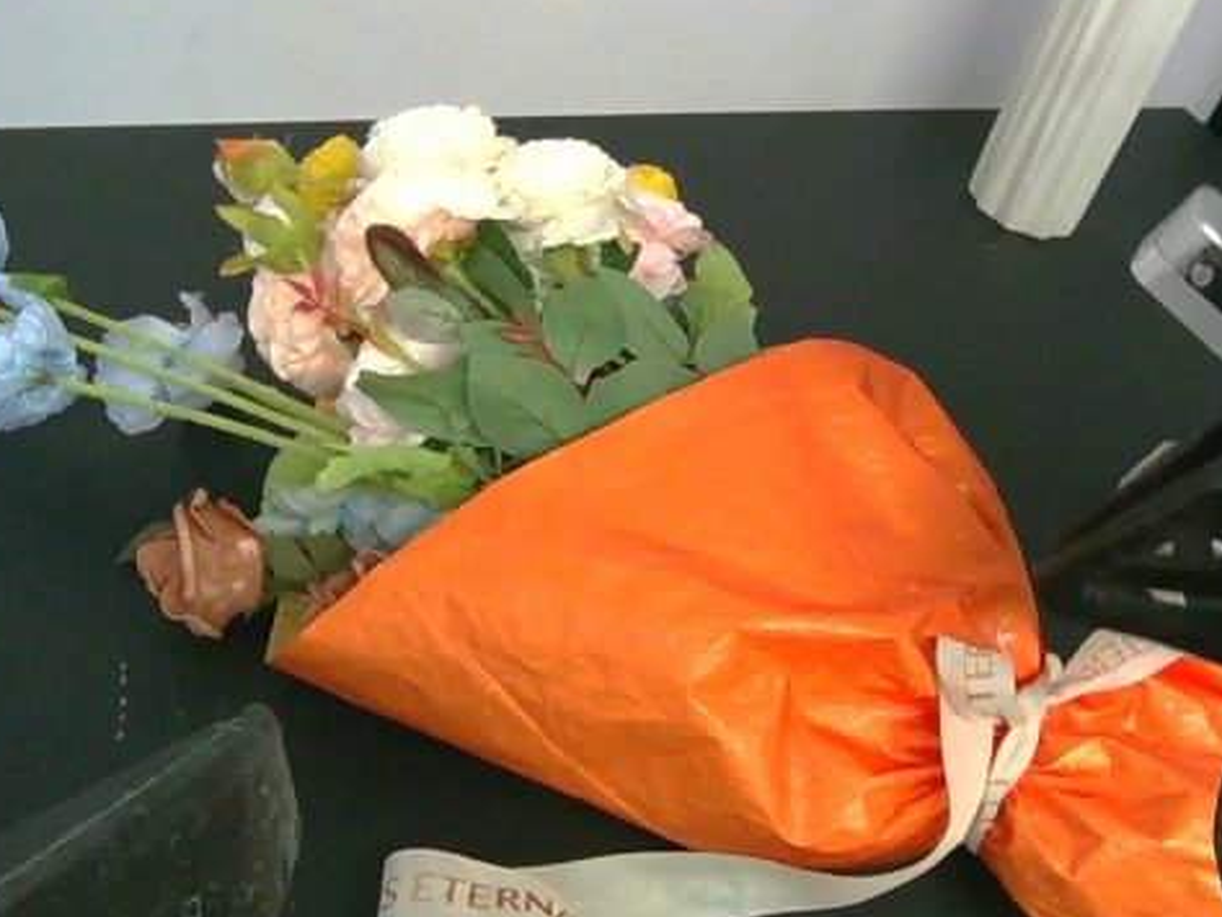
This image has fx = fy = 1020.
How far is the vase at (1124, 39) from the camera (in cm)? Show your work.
Actual span ~ 7.3 cm
Edge pixels: (1054, 7), (1164, 58)
Span in pixels = sqrt((1164 - 1054)**2 + (58 - 7)**2) = 121 px
Depth = focal length * actual span / span in pixels = 1020 * 7.3 / 121 = 61.5 cm
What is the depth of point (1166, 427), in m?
0.579
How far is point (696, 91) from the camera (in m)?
0.700
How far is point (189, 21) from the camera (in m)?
0.538
